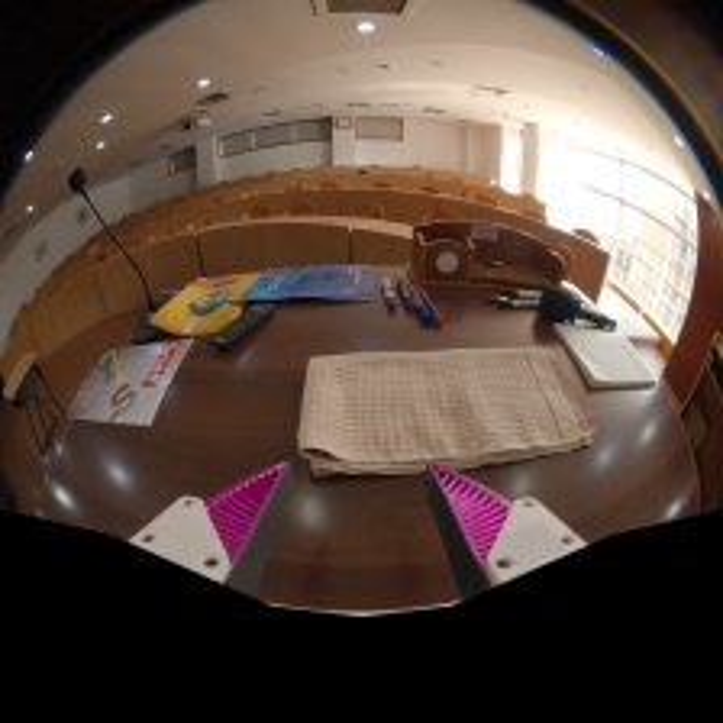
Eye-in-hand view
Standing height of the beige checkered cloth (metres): 0.04
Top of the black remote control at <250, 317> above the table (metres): 0.02
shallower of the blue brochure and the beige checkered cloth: beige checkered cloth
